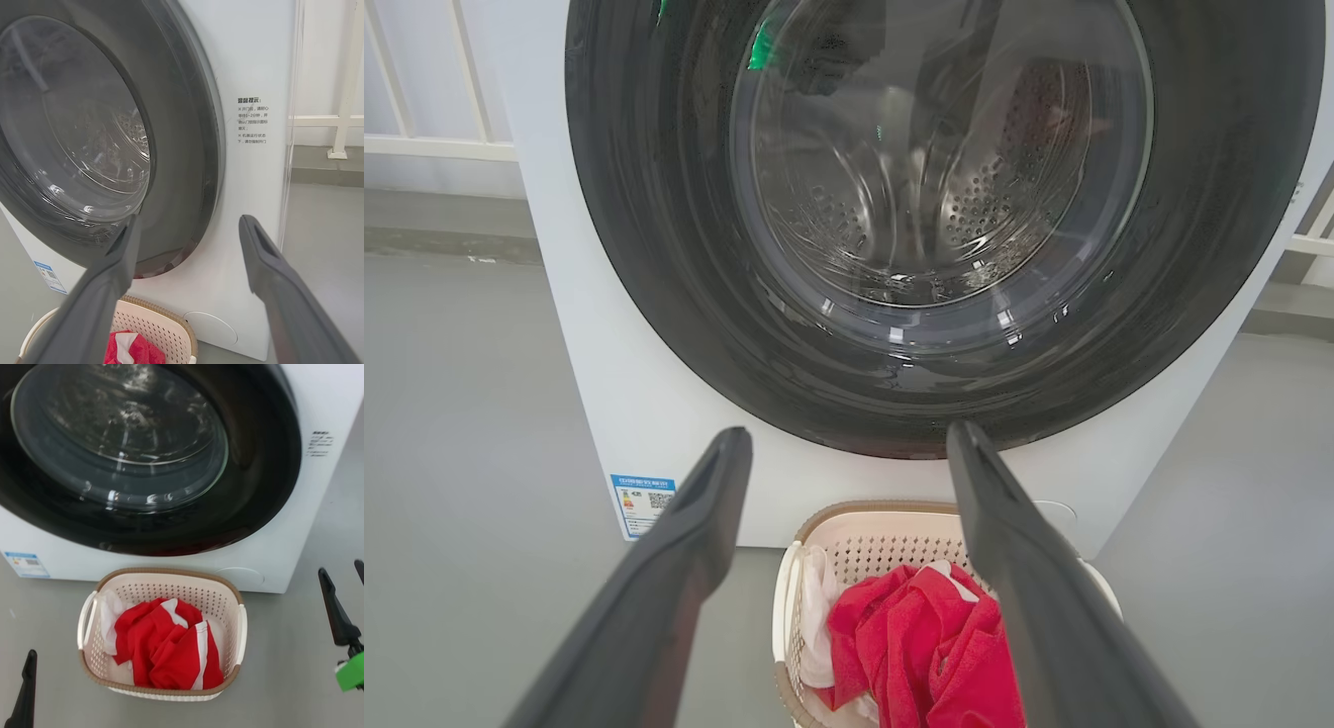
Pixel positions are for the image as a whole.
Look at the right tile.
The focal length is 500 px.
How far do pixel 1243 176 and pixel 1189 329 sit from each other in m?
0.119

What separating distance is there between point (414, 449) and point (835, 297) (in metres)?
0.655

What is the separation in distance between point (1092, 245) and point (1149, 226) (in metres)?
0.044

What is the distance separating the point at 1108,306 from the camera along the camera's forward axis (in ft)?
1.412

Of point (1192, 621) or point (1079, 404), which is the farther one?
point (1192, 621)

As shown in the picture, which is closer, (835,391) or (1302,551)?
(835,391)

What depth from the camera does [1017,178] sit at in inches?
16.53

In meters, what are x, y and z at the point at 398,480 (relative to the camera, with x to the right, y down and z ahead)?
(-0.588, 0.152, 0.634)

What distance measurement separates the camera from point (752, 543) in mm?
624

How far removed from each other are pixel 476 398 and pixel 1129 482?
3.044 feet

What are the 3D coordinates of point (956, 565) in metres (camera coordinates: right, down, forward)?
(0.117, 0.220, 0.528)

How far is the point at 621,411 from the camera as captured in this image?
48.8 centimetres

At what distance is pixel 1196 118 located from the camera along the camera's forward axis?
13.63 inches

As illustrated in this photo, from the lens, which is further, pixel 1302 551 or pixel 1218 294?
pixel 1302 551

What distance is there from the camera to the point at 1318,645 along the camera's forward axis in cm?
64.6

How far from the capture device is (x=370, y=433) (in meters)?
0.690

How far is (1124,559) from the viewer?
723mm
